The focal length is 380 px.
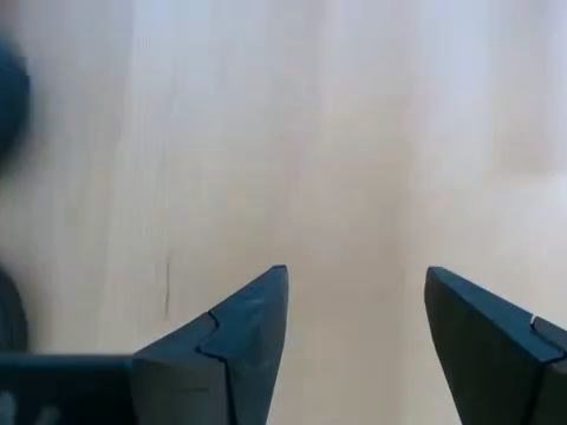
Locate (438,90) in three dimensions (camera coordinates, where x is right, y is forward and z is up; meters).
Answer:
(0.077, 0.181, 0.060)

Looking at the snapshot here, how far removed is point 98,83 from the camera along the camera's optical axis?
6.75 inches

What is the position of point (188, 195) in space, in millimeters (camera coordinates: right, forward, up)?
(-40, 171, 7)

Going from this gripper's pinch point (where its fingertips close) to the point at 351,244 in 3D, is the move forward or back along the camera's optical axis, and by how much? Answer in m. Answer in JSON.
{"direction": "forward", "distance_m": 0.066}

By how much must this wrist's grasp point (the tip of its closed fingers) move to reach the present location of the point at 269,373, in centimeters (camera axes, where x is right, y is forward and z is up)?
(-2.5, -2.5, -1.4)

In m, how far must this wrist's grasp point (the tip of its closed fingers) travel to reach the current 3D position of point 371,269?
0.068

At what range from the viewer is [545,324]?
6.4 centimetres

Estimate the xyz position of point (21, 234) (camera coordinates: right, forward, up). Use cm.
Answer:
(-10.5, 16.5, -0.9)

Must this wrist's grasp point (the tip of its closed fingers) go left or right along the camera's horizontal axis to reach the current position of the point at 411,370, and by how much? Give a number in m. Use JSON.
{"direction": "right", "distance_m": 0.038}

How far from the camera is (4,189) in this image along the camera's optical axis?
166 millimetres

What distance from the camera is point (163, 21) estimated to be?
0.175 meters

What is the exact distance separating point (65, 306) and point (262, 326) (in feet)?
0.405

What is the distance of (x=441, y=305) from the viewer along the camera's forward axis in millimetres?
88

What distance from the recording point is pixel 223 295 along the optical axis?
167 millimetres

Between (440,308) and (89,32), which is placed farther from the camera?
(89,32)

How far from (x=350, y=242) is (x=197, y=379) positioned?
132 millimetres

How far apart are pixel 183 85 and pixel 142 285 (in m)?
0.088

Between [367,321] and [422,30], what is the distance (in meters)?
0.144

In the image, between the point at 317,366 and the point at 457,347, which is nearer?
the point at 457,347

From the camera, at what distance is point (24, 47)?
0.170 metres

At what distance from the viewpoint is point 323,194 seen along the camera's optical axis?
6.84 inches

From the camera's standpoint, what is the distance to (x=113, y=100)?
0.171 meters

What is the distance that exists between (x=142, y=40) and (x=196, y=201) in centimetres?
7.4

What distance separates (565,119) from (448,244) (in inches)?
3.74

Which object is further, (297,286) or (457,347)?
(297,286)
